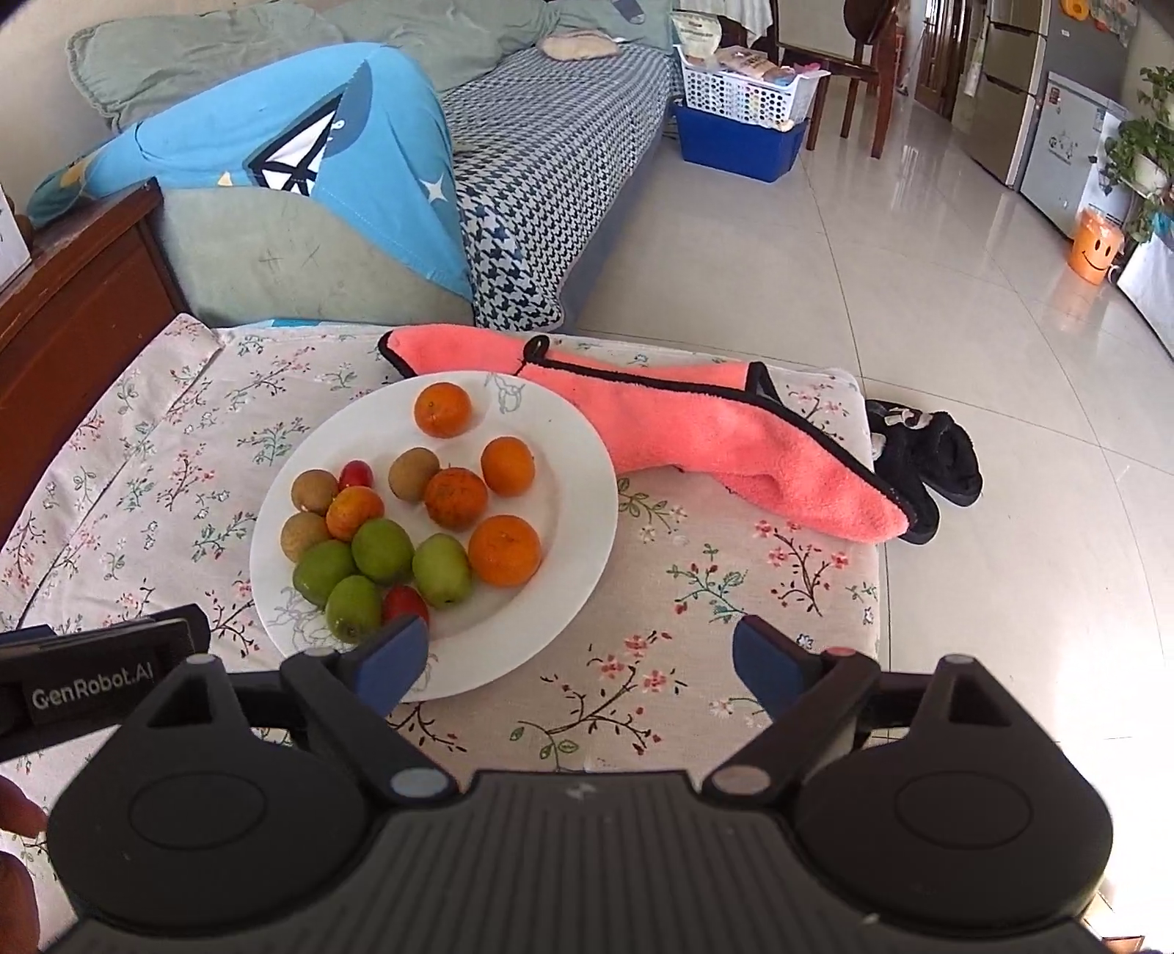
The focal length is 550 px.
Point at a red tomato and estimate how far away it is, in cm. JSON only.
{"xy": [401, 597], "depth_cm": 23.5}
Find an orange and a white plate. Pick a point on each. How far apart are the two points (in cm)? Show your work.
Orange: pixel (503, 548), depth ≈ 23.8 cm
White plate: pixel (495, 630), depth ≈ 23.4 cm
Difference in the image plane ≈ 3.7 cm
Depth difference = 23.8 − 23.4 = 0.4 cm
Distance = √(difference in the image plane² + depth difference²) = √(3.7² + 0.4²) = 3.7 cm
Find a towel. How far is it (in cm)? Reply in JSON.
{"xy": [723, 422], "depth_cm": 27.0}
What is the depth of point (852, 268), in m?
1.08
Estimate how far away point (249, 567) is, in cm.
27.3
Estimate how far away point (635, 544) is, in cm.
27.6
